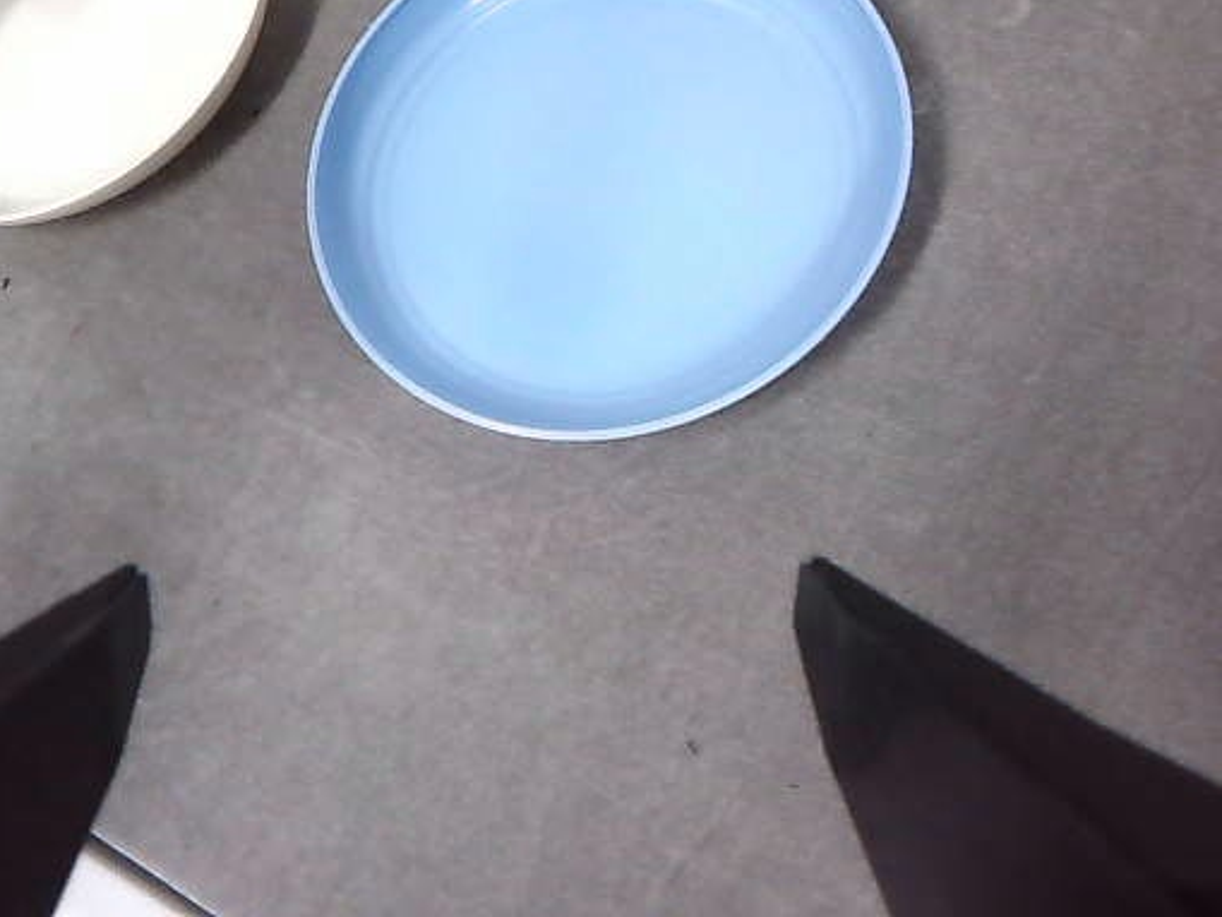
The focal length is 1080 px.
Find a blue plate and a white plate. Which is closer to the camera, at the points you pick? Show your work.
Blue plate: pixel (611, 159), depth ≈ 37.8 cm
White plate: pixel (46, 3), depth ≈ 47.7 cm
Comparison: 37.8 < 47.7
Closer: blue plate
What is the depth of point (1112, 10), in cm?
35.3
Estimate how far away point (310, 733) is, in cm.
34.1
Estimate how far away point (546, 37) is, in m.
0.40
